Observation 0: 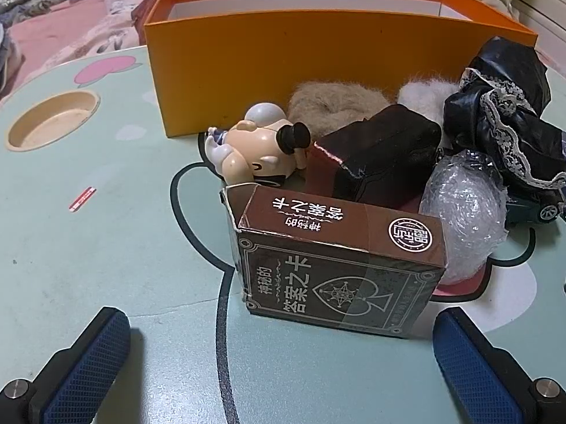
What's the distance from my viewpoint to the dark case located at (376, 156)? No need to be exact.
12 centimetres.
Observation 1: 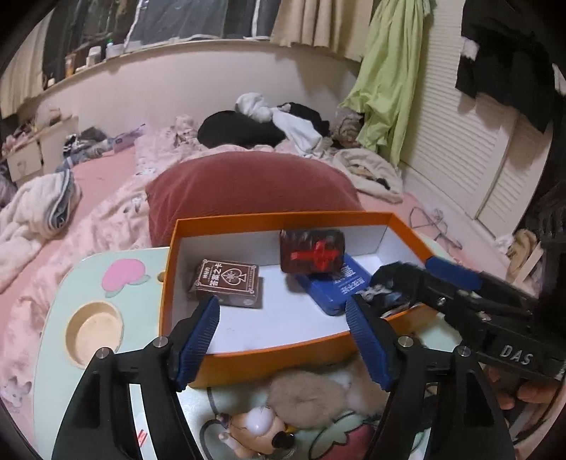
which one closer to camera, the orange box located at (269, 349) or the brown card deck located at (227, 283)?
The orange box.
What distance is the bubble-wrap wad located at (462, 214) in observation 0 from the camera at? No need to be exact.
11 centimetres.
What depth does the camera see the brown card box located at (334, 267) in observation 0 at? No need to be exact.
9 centimetres.
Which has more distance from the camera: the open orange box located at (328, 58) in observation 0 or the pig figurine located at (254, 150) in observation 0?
The open orange box.
